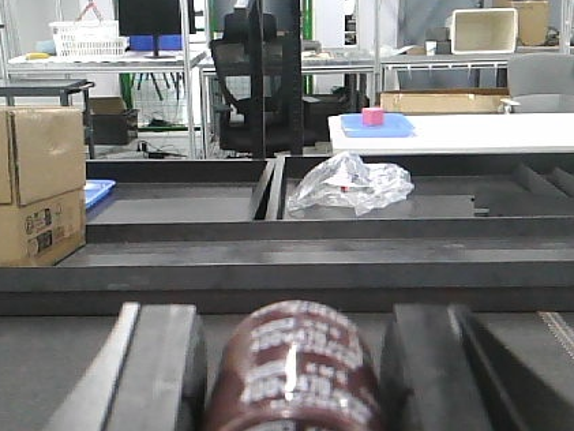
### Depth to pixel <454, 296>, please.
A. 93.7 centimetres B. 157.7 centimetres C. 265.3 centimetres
A

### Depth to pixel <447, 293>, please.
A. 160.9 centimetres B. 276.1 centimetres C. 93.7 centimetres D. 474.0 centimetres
C

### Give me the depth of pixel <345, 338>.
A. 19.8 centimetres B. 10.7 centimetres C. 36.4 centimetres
B

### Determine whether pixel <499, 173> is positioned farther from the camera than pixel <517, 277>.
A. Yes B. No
A

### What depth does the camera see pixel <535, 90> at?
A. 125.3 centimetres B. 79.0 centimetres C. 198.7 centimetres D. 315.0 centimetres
D

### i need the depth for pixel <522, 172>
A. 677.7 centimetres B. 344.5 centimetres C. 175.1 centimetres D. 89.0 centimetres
C

